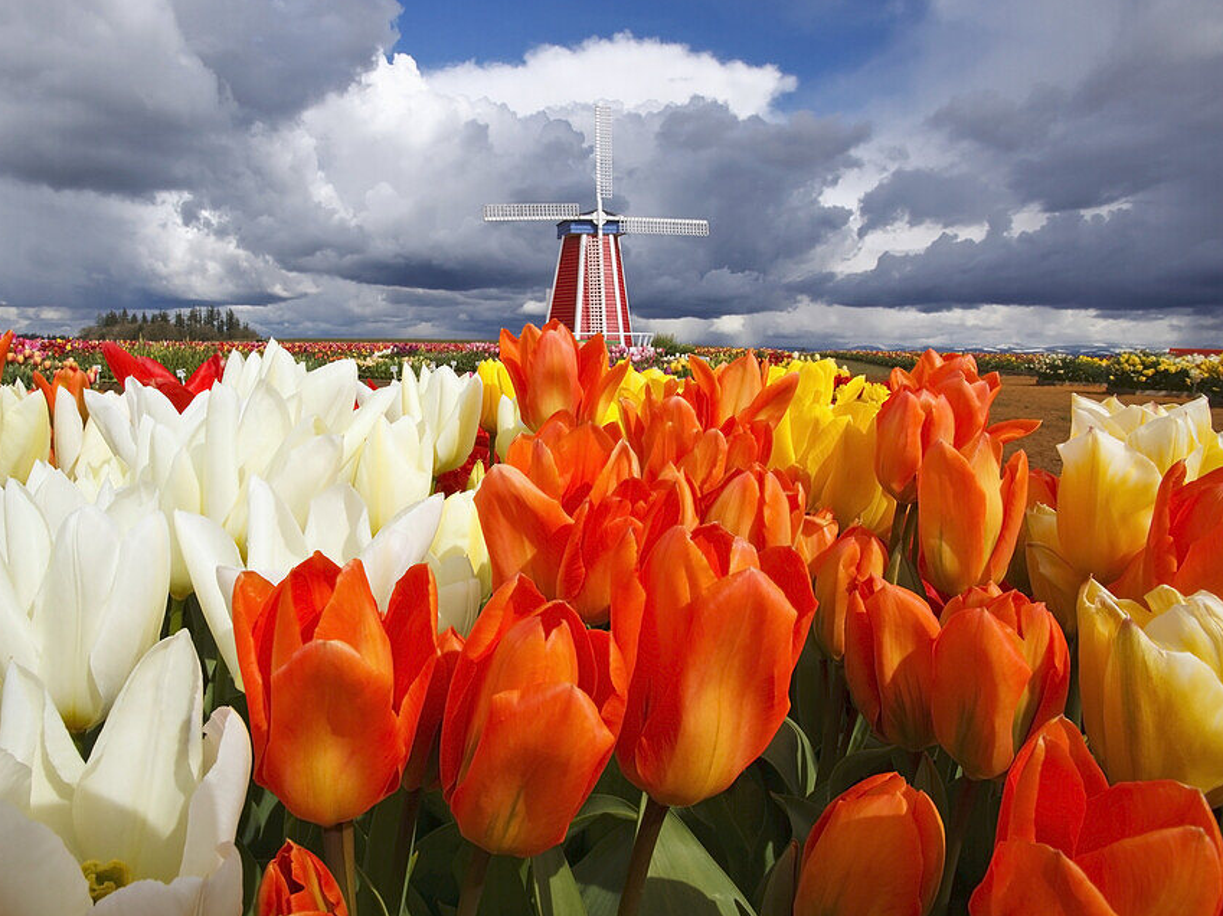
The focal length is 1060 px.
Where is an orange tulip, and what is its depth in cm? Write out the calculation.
Location: (529, 720)
Endpoints: (506, 853), (550, 602)
Size in pixels = √((550 − 506)² + (853 − 602)²) = 255 px
Real size ≈ 6.5 cm
Distance from the camera = focal length × real size / size in pixels = 1060 × 6.5 / 255 = 27.0 cm
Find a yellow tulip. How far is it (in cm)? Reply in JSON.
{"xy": [1170, 690], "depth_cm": 31.4}
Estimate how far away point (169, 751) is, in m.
0.292
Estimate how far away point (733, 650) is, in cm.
28.7
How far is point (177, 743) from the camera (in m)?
0.292
